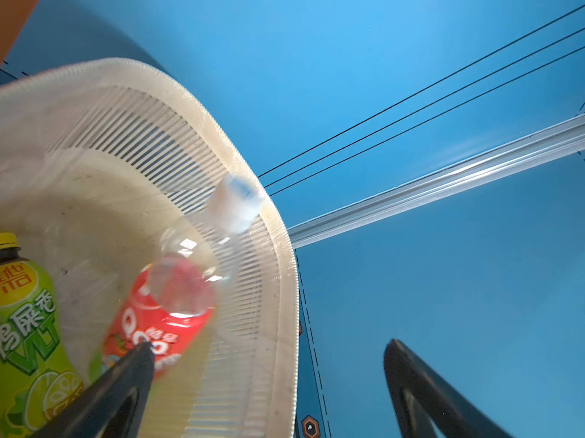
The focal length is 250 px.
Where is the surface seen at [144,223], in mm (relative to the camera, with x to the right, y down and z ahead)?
(-186, 5, 293)

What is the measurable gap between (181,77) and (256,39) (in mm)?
89

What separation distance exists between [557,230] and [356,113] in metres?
0.43

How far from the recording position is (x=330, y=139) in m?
0.40

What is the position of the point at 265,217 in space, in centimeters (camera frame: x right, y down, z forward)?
(-3.4, -0.2, 29.1)

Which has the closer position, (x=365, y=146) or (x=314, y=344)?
(x=365, y=146)

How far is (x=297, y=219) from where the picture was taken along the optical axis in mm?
643

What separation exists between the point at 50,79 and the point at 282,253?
23.3 cm

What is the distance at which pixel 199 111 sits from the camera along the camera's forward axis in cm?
21.5

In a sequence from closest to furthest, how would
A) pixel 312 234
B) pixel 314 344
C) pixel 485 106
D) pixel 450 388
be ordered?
1. pixel 450 388
2. pixel 485 106
3. pixel 314 344
4. pixel 312 234

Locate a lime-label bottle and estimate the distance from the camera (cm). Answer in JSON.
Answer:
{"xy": [15, 322], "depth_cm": 21.8}

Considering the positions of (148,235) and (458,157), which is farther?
(458,157)

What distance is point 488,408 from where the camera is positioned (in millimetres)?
456

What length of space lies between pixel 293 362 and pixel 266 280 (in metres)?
0.09

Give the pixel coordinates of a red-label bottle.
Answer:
(163, 326)

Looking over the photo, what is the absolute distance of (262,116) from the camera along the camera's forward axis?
0.33 metres

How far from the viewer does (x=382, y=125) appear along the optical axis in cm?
39.7

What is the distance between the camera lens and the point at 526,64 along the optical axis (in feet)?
1.16

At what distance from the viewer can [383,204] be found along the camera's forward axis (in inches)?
23.67
